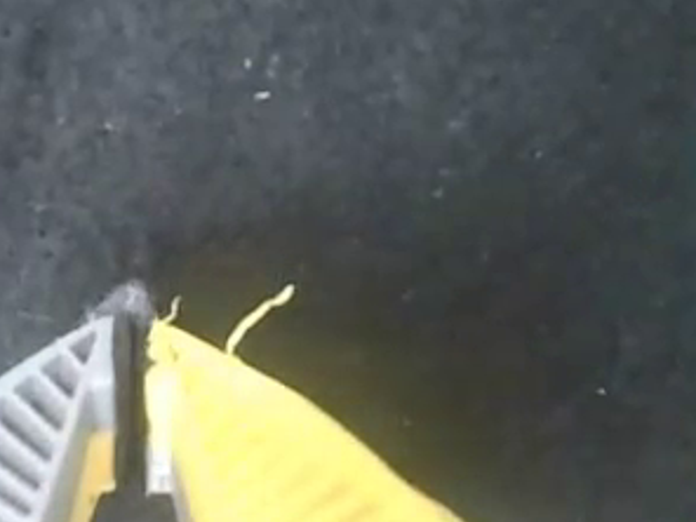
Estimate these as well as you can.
1. I need to know which is nearer the camera, the spot at (661, 502) or the spot at (290, 50).
spot at (290, 50)
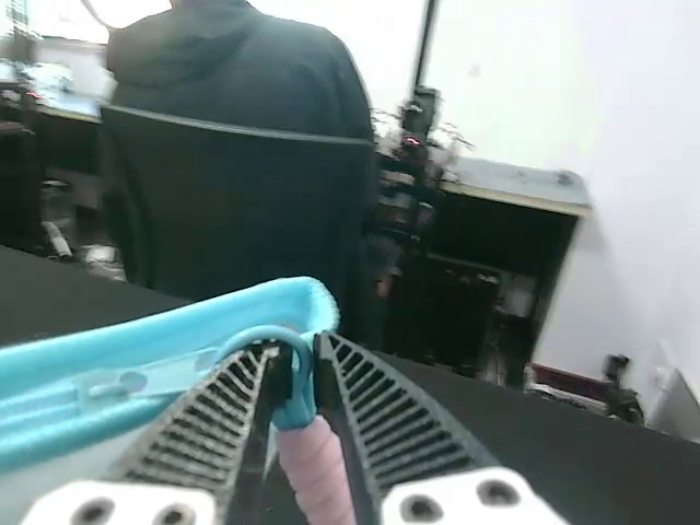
2. I need to know which is nearer the camera, the spot at (271, 231) or the spot at (598, 209).
spot at (271, 231)
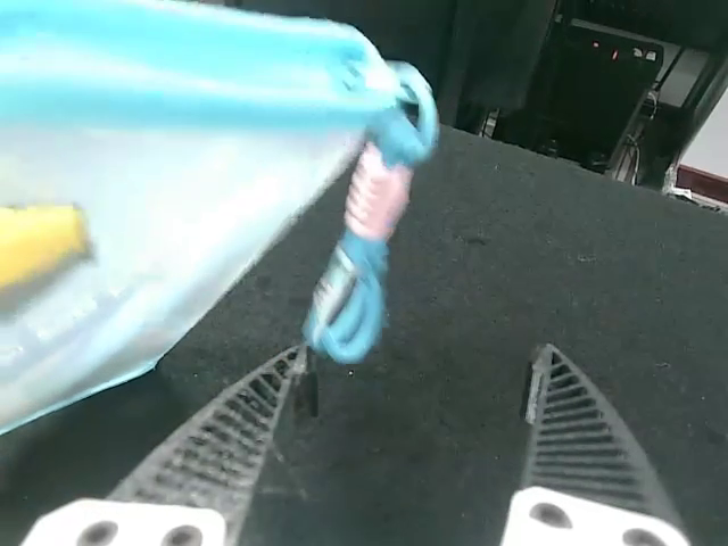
3. I need to know which is nearer the camera, the spot at (334, 511) or the spot at (678, 381).
spot at (334, 511)
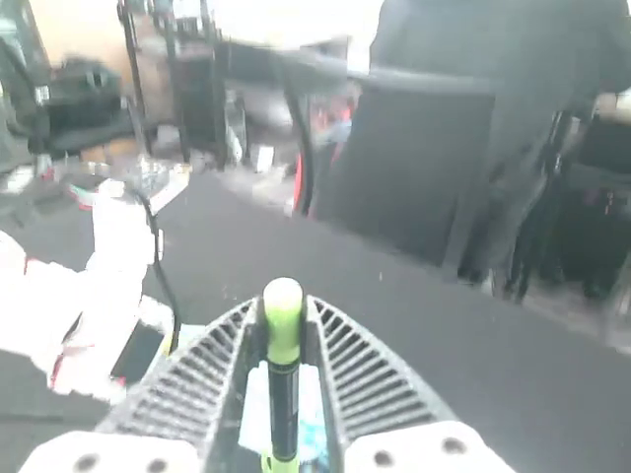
4. I need to know which is nearer the camera, the spot at (172, 385) or the spot at (424, 224).
spot at (172, 385)
